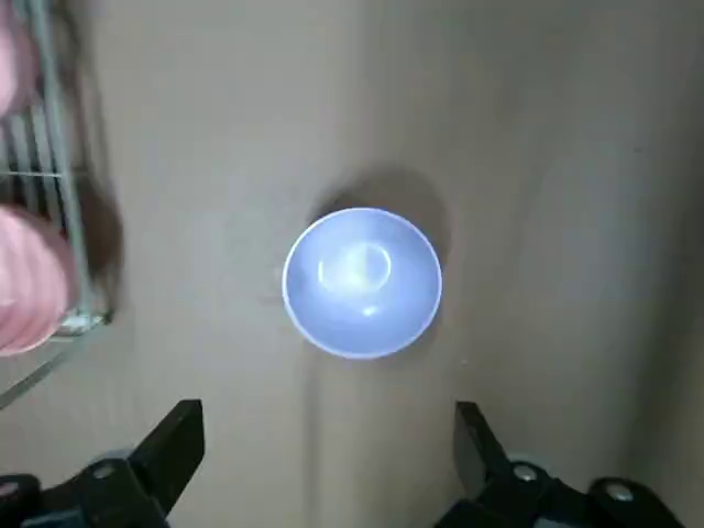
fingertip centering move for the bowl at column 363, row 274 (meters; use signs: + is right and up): [0.013, 0.015]
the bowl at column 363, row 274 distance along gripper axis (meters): 0.254
